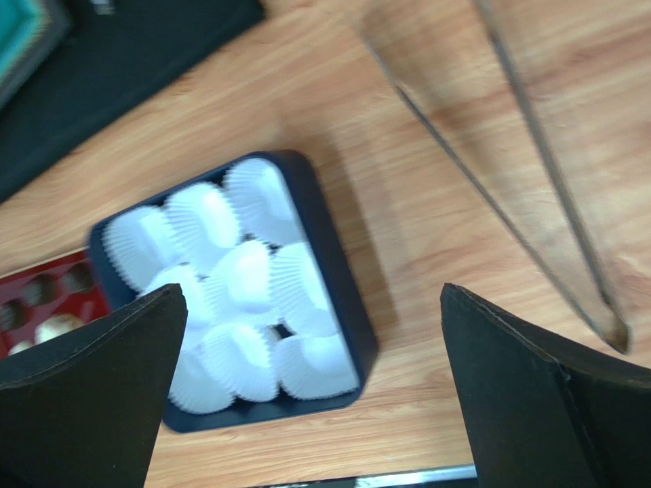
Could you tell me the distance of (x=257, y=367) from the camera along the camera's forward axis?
0.34m

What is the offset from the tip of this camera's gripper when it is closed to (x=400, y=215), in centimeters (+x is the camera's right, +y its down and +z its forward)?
(5.9, -3.7, 16.7)

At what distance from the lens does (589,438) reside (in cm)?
6.9

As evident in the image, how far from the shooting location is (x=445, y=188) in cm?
30.3

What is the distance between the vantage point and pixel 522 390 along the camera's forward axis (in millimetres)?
90

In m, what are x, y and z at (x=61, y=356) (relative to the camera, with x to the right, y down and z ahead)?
(-0.051, 0.022, 0.083)

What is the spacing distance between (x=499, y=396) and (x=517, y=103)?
231 millimetres

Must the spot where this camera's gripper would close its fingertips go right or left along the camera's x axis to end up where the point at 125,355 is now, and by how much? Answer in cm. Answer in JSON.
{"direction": "left", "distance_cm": 4.2}

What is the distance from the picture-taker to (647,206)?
26.9 cm

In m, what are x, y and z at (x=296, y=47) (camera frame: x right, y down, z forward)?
(-0.021, -0.142, 0.313)

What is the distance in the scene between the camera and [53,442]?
0.07m

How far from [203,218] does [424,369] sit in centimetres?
20.4

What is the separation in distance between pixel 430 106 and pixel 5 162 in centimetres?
39.6

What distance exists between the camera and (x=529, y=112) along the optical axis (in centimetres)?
27.8

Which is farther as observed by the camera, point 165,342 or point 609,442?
point 165,342

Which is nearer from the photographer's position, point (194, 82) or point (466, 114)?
point (466, 114)

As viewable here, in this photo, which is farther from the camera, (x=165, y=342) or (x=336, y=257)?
(x=336, y=257)

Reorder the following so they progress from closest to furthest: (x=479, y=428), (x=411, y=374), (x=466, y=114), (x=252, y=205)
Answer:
(x=479, y=428)
(x=466, y=114)
(x=252, y=205)
(x=411, y=374)

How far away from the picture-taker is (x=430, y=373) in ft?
1.10

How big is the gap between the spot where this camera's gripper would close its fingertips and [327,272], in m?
0.14

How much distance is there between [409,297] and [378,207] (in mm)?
72

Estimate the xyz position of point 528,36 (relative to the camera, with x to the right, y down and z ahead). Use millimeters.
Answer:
(124, -127, 269)

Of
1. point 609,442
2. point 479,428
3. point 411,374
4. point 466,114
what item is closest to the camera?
point 609,442

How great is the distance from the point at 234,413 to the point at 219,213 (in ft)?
0.54

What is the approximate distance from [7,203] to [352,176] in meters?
0.37

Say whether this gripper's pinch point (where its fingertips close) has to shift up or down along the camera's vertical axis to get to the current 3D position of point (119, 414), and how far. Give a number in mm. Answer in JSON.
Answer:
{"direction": "down", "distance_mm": 22}

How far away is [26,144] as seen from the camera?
1.299ft
